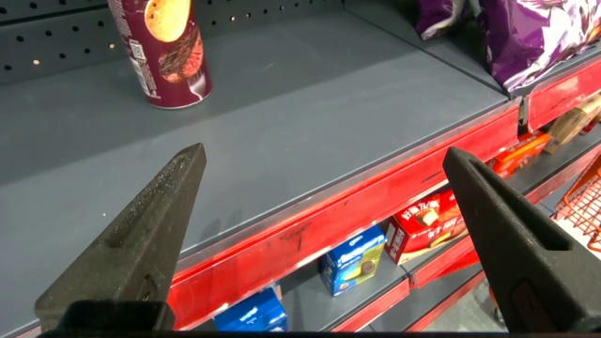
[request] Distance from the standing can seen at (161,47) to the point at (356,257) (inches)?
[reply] 16.1in.
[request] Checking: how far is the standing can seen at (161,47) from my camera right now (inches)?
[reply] 9.2in.
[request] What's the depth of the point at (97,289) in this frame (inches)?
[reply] 2.6in.
